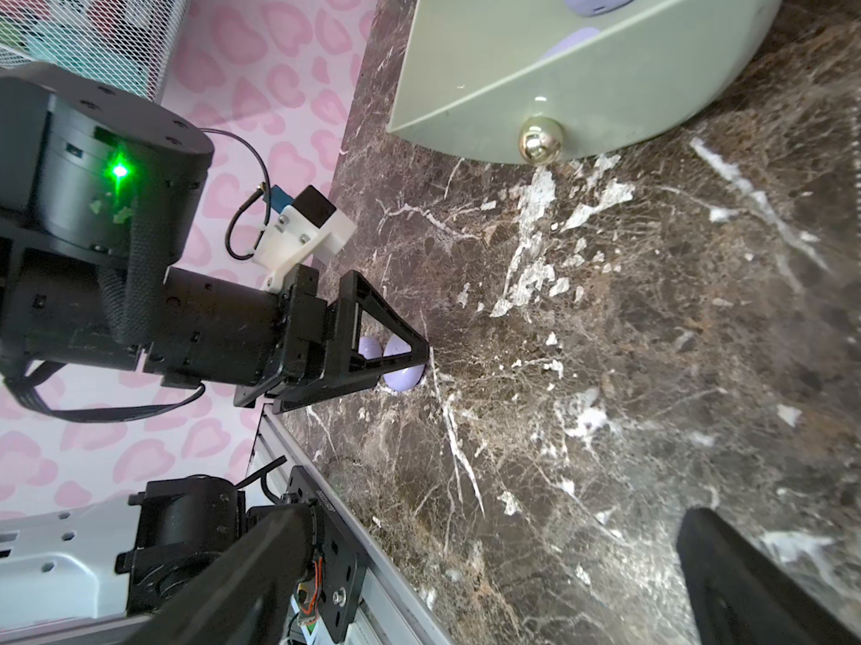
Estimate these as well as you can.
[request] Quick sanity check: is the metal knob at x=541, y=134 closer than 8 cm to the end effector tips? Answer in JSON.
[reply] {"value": false}
